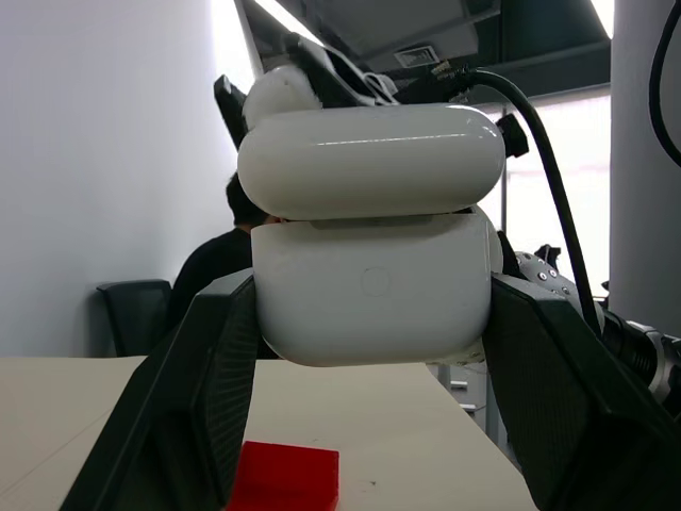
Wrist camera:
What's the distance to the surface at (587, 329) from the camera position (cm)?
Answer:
6.7 centimeters
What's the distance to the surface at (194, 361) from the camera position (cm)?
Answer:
6.3 centimeters
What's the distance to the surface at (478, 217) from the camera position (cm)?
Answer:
8.9 centimeters
